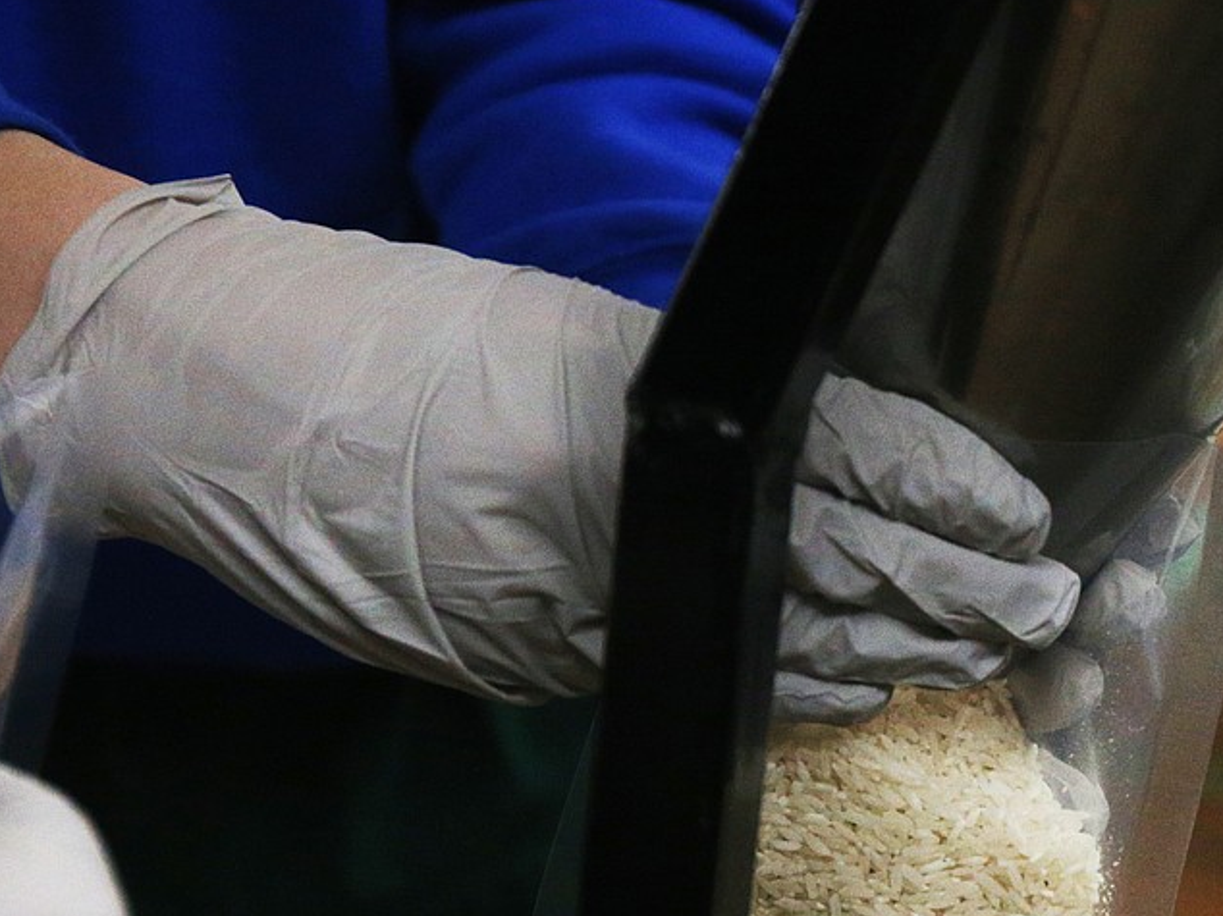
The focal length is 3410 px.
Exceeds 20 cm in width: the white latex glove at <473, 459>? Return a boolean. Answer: false
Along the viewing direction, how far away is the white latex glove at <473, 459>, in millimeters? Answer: Its depth is about 655 mm.
